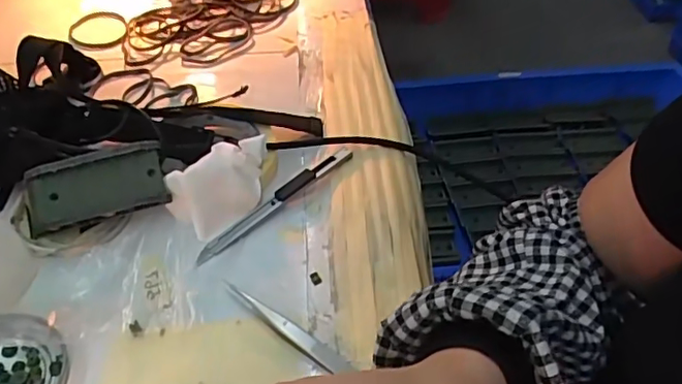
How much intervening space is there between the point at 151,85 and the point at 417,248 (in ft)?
0.927

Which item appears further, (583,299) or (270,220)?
(270,220)

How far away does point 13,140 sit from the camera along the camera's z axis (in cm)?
38.8

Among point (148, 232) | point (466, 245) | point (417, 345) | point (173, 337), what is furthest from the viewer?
point (466, 245)

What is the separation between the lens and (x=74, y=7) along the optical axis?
0.677 meters

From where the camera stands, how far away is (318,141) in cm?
44.4

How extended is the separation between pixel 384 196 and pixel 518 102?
586mm

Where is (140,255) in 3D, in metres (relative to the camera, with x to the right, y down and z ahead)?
(-0.128, 0.041, 0.370)

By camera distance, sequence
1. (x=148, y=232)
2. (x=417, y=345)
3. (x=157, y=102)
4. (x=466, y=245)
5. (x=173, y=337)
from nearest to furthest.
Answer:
(x=417, y=345), (x=173, y=337), (x=148, y=232), (x=157, y=102), (x=466, y=245)

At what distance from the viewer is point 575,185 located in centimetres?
84.3

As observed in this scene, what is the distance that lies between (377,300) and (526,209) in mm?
119

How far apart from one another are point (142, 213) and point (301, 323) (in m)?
0.137

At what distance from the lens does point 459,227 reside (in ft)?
2.518

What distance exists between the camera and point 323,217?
0.411 meters

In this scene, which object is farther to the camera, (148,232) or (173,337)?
(148,232)

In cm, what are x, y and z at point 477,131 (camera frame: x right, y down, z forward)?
(21.5, -9.5, 91.1)

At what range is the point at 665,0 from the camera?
6.912 feet

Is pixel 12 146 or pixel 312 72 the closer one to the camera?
pixel 12 146

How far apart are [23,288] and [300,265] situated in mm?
169

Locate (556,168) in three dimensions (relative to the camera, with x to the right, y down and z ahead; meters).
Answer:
(0.317, -0.034, 0.854)

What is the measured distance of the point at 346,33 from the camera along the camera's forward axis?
57.8 cm

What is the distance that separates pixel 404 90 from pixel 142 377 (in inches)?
25.87

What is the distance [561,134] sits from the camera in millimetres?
901
